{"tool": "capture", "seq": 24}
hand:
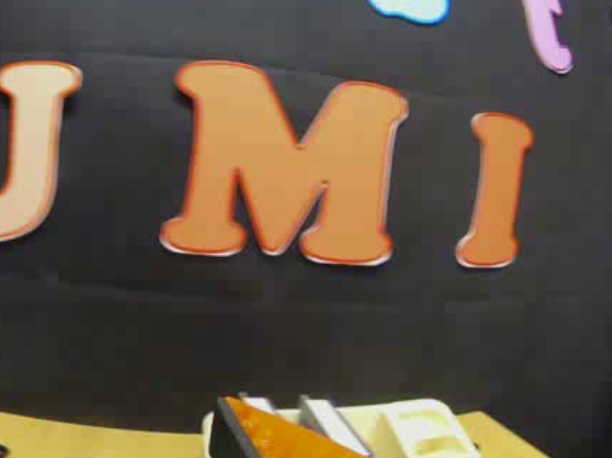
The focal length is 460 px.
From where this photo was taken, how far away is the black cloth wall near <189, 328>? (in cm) About 68.7 cm from the camera.
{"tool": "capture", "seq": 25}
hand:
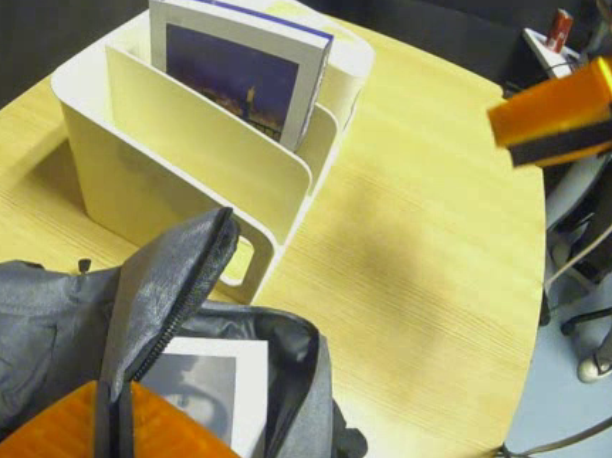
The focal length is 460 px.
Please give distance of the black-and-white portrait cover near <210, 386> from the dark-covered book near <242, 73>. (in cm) Straight line: 29.8 cm.
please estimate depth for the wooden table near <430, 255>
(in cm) Roughly 55.8 cm.
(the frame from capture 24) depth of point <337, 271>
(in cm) Roughly 72.4 cm.
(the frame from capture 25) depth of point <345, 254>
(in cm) Roughly 51.9 cm.
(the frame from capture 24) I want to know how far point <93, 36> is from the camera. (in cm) It's about 57.6 cm away.
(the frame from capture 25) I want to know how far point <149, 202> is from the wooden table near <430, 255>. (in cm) roughly 35.2 cm
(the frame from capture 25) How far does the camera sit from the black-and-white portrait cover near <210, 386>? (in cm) Its depth is about 33.7 cm.
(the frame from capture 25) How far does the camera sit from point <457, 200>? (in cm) I'd say 64.0 cm.
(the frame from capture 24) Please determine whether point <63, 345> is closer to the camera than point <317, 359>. Yes
